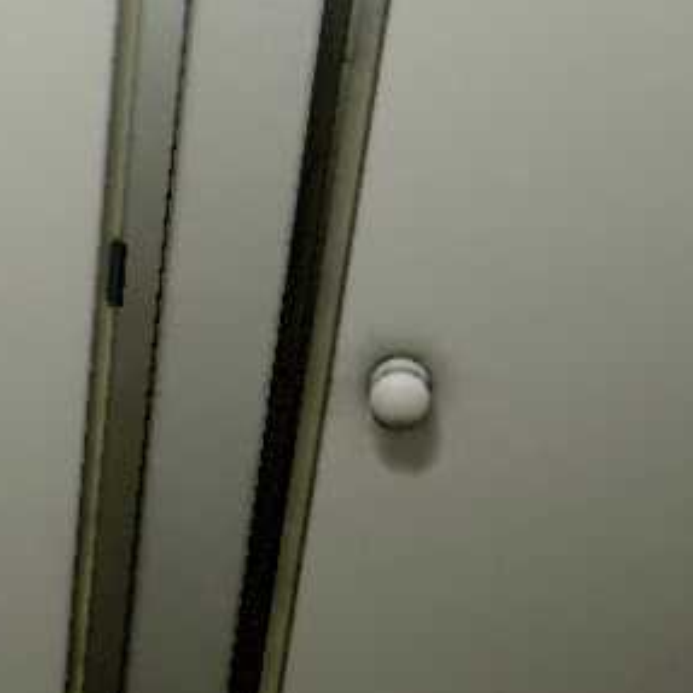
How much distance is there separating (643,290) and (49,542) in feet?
2.85

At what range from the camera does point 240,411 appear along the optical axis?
3.54 feet

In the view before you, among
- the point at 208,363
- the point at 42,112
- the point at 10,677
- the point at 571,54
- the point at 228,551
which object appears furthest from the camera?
the point at 10,677

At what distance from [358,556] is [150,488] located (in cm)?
30

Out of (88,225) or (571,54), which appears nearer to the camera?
(571,54)

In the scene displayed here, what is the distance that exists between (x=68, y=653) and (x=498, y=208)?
0.87 metres

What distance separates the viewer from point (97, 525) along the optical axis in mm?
1144

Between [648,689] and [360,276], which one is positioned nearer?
[360,276]

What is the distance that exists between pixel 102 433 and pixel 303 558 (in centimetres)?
32

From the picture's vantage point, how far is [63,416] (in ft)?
3.58

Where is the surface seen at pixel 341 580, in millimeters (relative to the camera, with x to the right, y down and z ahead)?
(5, 327, 1162)

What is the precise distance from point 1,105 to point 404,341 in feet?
1.80

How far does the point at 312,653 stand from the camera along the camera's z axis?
3.97ft

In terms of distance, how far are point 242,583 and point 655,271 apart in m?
0.72

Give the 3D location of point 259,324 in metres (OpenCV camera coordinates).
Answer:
(-0.10, -0.03, 1.03)

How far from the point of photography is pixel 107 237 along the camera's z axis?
1002mm

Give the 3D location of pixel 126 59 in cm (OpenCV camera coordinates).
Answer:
(-25, -34, 92)

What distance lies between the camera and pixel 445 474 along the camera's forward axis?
42.9 inches

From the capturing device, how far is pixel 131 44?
92cm

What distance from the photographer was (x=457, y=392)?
104 centimetres

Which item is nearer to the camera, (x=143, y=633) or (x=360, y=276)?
(x=360, y=276)

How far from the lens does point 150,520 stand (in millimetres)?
1147

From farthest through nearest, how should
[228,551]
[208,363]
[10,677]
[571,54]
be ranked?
[10,677], [228,551], [208,363], [571,54]
